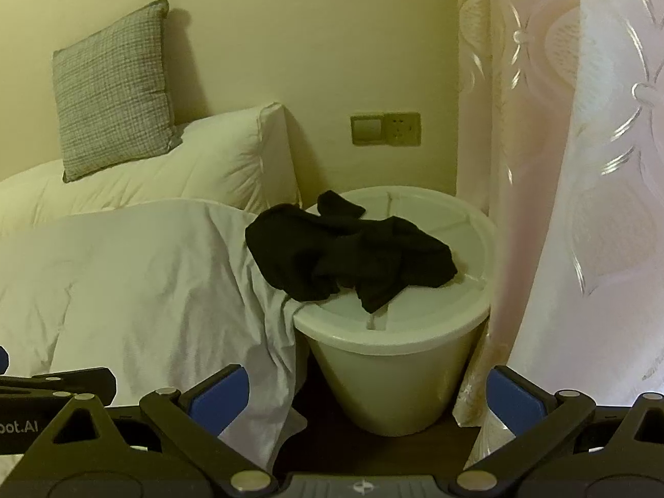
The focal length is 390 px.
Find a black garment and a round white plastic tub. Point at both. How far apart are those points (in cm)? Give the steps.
Black garment: at (304, 253), depth ≈ 70.3 cm
Round white plastic tub: at (392, 366), depth ≈ 76.4 cm
Difference in the image plane ≈ 27.5 cm
Depth difference = 76.4 - 70.3 = 6.1 cm
Distance = sqrt(difference in the image plane^2 + depth difference^2) = sqrt(27.5^2 + 6.1^2) = 28.2 cm
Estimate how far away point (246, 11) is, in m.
0.752
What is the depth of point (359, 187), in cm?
109.4
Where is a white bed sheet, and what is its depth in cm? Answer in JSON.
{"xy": [156, 293], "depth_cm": 64.9}
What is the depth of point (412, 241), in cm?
71.1
